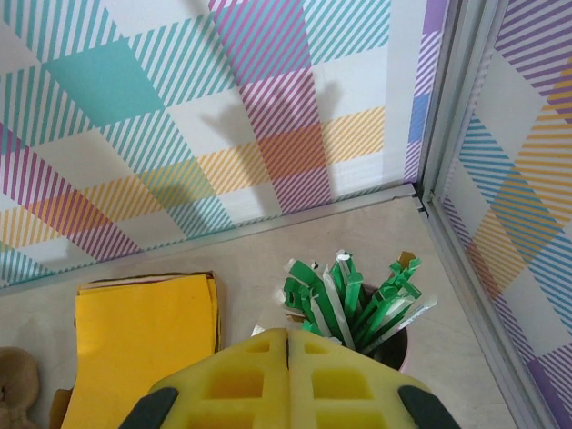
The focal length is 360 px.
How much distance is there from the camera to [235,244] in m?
0.600

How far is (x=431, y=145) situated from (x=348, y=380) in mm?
515

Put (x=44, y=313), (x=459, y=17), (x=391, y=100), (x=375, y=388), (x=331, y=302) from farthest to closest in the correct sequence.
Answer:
(x=44, y=313), (x=391, y=100), (x=459, y=17), (x=331, y=302), (x=375, y=388)

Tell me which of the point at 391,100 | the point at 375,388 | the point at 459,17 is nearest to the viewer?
the point at 375,388

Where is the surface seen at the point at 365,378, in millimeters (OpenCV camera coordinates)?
(15, 31, 68)

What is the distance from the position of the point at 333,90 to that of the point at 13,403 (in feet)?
1.987

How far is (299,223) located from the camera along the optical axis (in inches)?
23.71

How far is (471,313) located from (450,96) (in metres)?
0.286

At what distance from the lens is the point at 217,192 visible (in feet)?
1.811

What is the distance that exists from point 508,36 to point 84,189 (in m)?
0.545

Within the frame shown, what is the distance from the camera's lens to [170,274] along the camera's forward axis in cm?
52.6

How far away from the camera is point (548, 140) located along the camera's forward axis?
340 millimetres

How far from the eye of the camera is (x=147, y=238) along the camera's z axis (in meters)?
0.617

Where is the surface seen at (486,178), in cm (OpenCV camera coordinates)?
(26.0, -4.7, 46.5)

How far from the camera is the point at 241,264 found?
0.577m

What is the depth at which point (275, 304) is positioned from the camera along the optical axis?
53.0 cm

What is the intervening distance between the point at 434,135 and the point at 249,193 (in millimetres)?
285

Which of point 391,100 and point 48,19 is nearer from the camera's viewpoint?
point 48,19

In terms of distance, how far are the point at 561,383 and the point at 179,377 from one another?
0.509 meters

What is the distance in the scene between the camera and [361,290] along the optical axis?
1.148 ft

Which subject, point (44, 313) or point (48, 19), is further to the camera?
point (44, 313)

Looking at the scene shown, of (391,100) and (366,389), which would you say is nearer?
(366,389)

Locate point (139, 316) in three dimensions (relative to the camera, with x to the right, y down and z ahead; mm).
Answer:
(-209, 146, 505)
